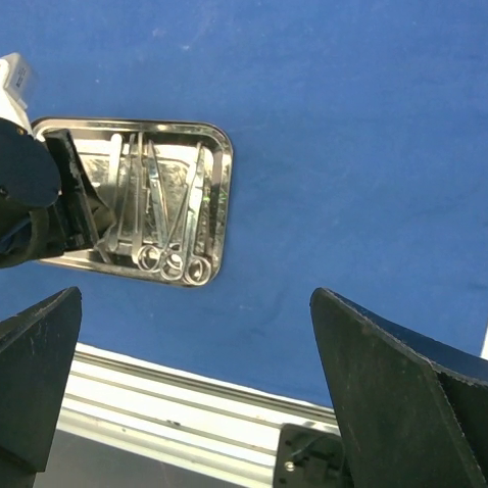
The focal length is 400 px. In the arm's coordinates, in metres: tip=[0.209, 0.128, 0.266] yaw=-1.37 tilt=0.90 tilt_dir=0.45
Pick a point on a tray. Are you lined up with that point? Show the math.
Tray: at (164, 158)
Spot straight below the gripper: (275, 263)
Gap right in the picture ≈ -0.112 m
Gap up in the picture ≈ 0.107 m
Picture right, in the arm's axes = (cos(yaw), sin(yaw)) = (cos(-1.37), sin(-1.37)) = (0.199, -0.980)
Picture up, in the arm's axes = (-sin(yaw), cos(yaw)) = (0.980, 0.199)
Move = gap right × picture right + gap up × picture up = -0.112 × (0.199, -0.980) + 0.107 × (0.980, 0.199) = (0.083, 0.131) m
Goal = tip + move = (0.209, 0.128) + (0.083, 0.131) = (0.292, 0.259) m
Distance to move = √(0.083² + 0.131²) = 0.155 m
Lined up (within 0.02 m)? 0.155 ≥ 0.02, so no
